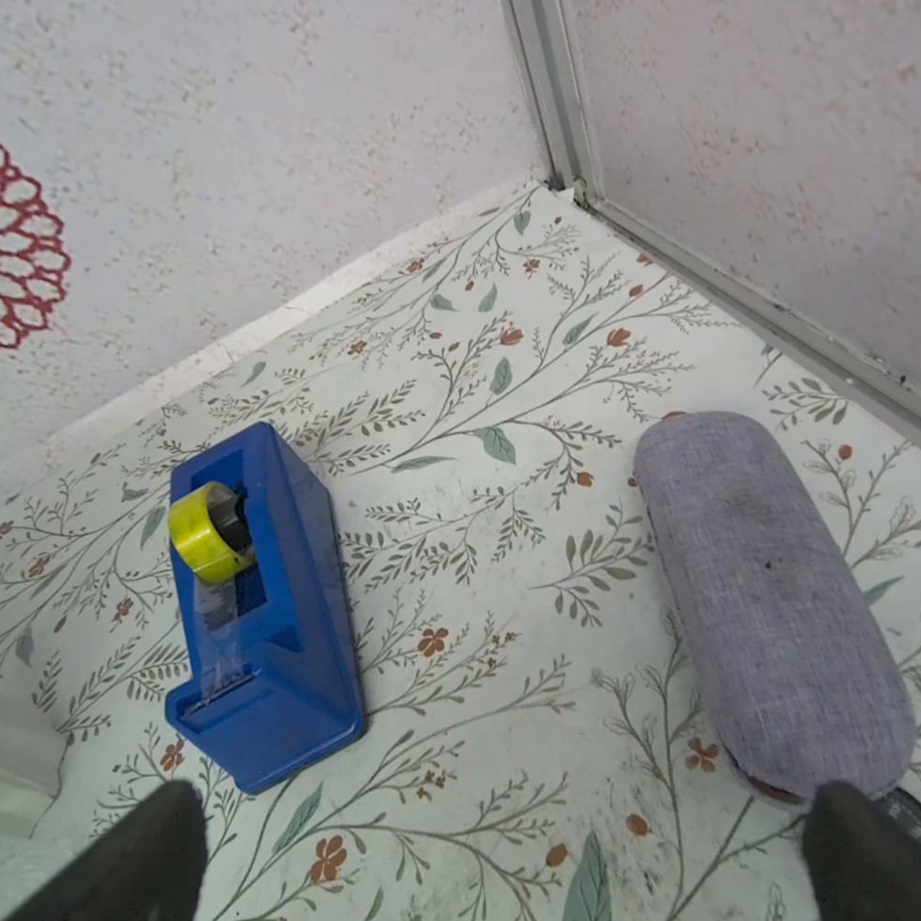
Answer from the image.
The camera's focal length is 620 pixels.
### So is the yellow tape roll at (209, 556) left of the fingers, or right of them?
Going by the photo, left.

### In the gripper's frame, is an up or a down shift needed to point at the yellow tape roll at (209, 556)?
You'd move down.

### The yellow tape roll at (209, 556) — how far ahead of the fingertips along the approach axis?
About 170 mm along the axis.

